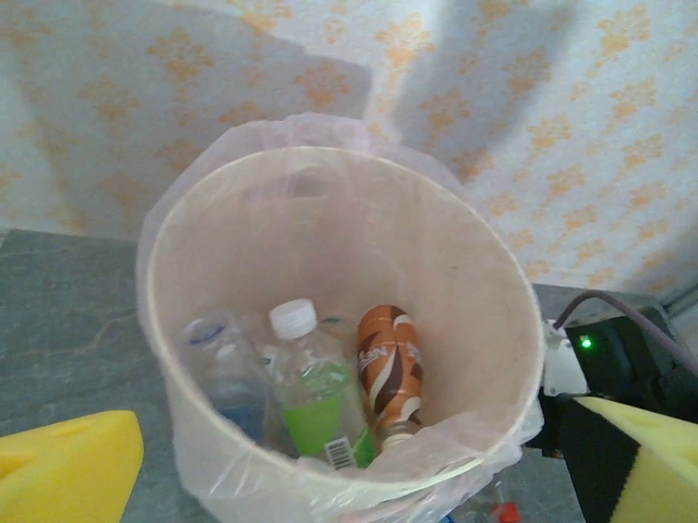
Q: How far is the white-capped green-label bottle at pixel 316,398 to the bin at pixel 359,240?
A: approx. 169 mm
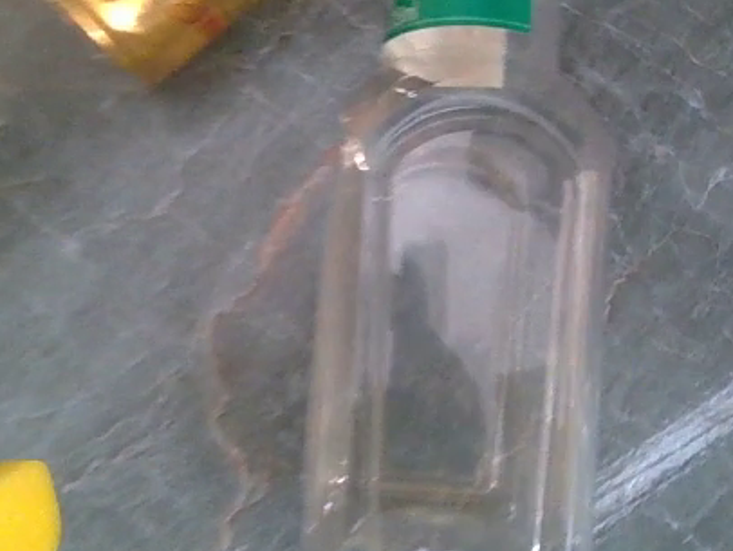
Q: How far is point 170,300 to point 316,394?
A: approx. 45 mm
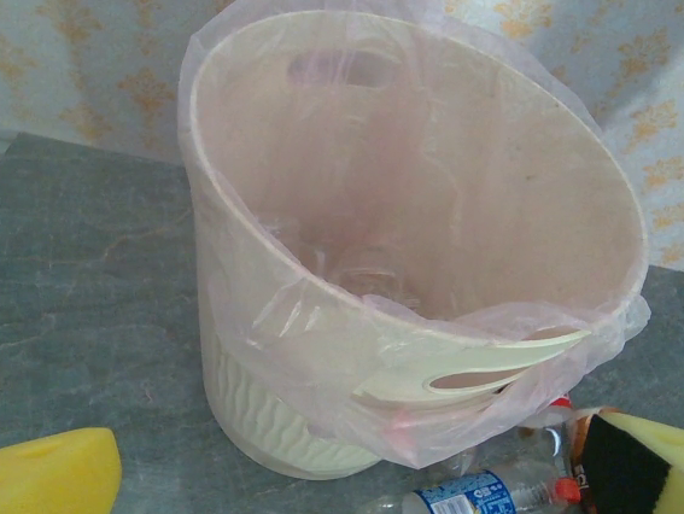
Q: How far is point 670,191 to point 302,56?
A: approx. 567 mm
